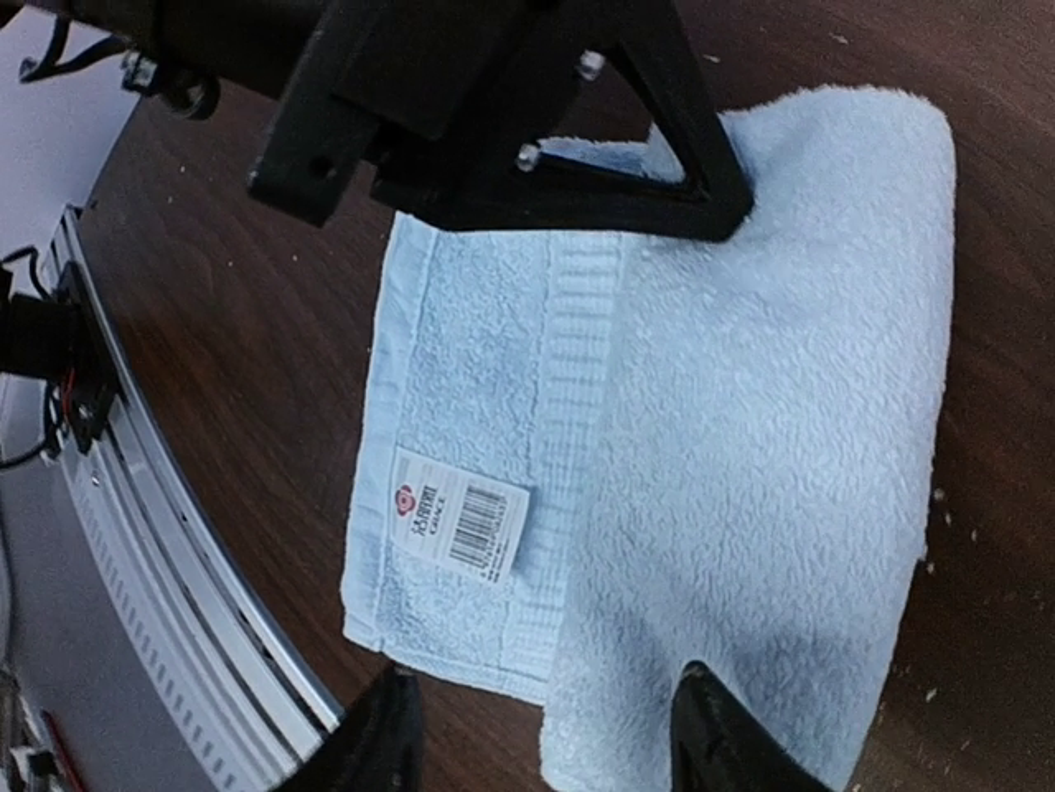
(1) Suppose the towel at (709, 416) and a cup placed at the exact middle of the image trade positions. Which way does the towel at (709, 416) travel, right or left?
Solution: left
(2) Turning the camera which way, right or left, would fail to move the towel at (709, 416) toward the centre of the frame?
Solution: left
